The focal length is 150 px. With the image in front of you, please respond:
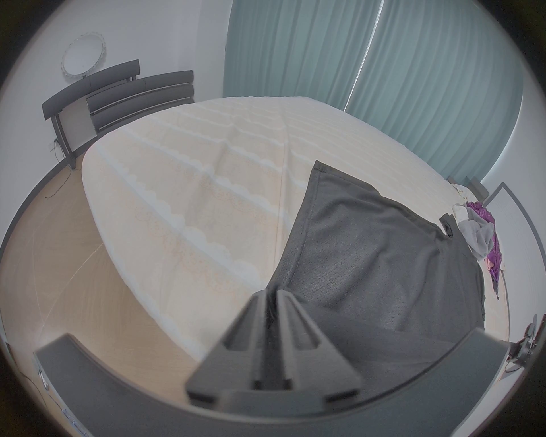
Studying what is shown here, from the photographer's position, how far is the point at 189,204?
148mm

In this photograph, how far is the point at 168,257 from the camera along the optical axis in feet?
0.37

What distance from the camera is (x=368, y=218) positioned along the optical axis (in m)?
0.18

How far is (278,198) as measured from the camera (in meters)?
0.18

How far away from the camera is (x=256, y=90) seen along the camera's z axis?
57.33 inches

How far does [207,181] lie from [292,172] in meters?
0.12

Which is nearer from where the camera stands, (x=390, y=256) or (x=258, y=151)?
(x=390, y=256)

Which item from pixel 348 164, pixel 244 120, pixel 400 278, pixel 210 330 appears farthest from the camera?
pixel 244 120

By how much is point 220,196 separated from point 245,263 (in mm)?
84

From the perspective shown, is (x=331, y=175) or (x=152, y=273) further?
(x=331, y=175)

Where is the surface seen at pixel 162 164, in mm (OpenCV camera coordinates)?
(-161, -78, 177)

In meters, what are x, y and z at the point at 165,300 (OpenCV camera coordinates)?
(-0.088, 0.067, 0.095)

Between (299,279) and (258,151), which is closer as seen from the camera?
(299,279)

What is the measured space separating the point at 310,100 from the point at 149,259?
1.33m

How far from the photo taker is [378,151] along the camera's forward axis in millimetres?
432

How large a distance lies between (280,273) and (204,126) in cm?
33.4

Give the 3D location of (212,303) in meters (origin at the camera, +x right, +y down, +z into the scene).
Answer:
(-0.047, 0.067, 0.100)

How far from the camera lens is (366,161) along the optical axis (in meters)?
0.33

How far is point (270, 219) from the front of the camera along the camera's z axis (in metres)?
0.16

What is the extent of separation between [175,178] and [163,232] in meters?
0.08

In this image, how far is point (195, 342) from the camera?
0.275 ft

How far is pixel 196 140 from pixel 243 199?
0.563 feet

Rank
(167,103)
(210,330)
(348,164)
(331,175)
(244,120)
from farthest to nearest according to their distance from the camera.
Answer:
(167,103)
(244,120)
(348,164)
(331,175)
(210,330)
